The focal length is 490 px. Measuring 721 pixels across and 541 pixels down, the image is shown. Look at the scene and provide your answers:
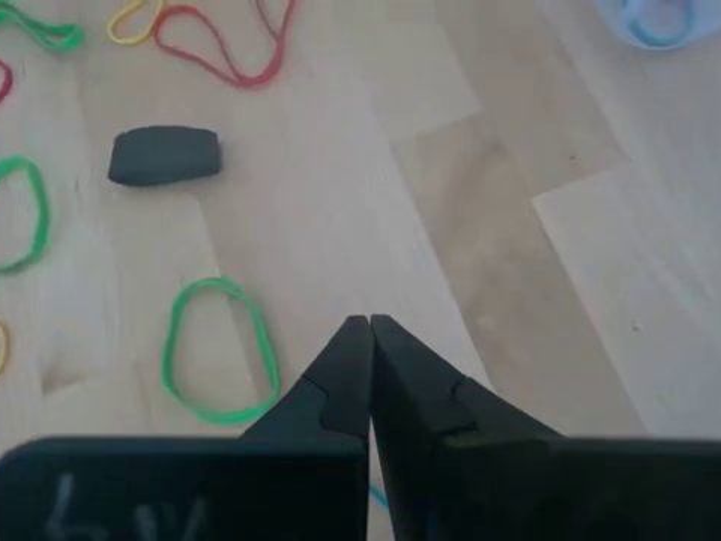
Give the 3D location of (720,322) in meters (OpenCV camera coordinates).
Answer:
(0.142, 0.021, 0.206)

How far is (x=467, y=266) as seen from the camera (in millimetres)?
216

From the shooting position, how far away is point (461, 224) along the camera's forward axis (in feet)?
0.724

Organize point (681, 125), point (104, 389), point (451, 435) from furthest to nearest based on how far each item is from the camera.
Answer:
1. point (681, 125)
2. point (104, 389)
3. point (451, 435)

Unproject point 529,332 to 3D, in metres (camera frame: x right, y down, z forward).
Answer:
(0.069, 0.026, 0.208)

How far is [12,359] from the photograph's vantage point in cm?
21.0

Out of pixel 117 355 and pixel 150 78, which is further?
pixel 150 78

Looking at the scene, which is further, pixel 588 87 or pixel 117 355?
pixel 588 87

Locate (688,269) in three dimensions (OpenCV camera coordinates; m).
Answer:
(0.134, 0.000, 0.212)

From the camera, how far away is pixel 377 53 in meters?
0.245

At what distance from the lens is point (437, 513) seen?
0.209ft

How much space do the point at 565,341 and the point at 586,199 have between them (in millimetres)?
64

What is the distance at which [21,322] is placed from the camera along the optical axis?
0.705 feet

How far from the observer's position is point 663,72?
0.236 m

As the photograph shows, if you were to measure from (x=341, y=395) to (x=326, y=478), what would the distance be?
0.121 ft

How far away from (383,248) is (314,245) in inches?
1.22

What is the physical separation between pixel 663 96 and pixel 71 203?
0.932 feet

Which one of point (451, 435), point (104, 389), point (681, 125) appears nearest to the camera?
point (451, 435)

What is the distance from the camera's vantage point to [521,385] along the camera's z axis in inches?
7.96

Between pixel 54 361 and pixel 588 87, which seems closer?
pixel 54 361

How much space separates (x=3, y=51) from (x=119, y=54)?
0.234ft

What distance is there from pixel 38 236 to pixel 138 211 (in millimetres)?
52

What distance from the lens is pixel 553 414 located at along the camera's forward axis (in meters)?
0.199
